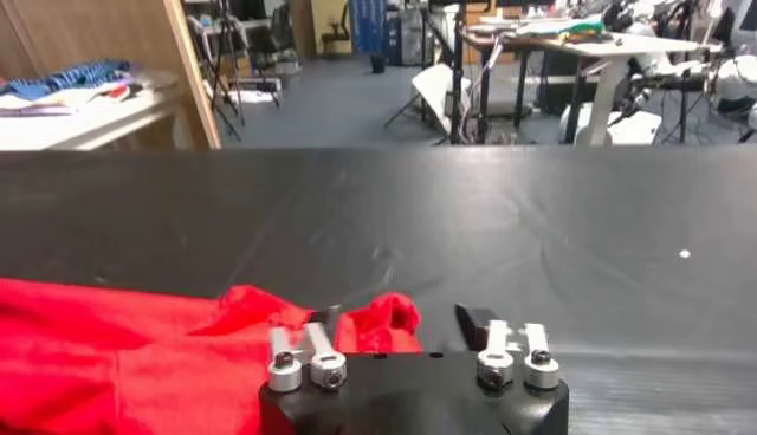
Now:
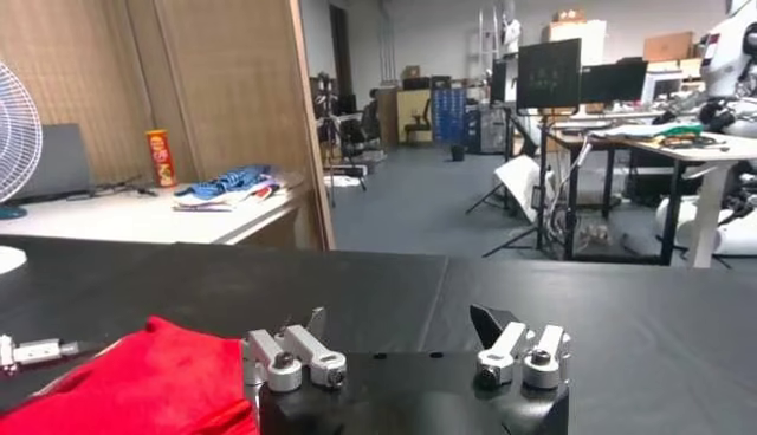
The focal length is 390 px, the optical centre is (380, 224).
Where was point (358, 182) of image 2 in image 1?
[271, 97]
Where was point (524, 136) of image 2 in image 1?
[442, 44]
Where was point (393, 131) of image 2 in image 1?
[309, 41]
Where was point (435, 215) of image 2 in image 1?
[353, 130]
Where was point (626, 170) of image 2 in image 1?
[537, 80]
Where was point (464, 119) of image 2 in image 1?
[384, 28]
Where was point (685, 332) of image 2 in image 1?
[547, 204]
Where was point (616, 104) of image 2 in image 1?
[531, 8]
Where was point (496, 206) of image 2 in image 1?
[414, 118]
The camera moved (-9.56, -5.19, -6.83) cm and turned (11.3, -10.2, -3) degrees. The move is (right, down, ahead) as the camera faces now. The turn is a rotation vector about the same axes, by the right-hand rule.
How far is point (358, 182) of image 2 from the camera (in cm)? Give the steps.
Match in image 1: (271, 97)
Lens distortion: small
With the camera's turn undone = (271, 97) rotated by (-11.3, 10.2, 3) degrees = (351, 177)
Parallax in x = 351 - 358 = -7 px, too small to triangulate
Estimated depth: about 480.7 cm
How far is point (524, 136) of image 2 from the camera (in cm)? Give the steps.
Match in image 1: (442, 44)
Lens distortion: small
With the camera's turn undone = (442, 44) rotated by (-11.3, 10.2, 3) degrees = (517, 130)
Parallax in x = 517 - 524 = -7 px, too small to triangulate
Estimated depth: about 358.3 cm
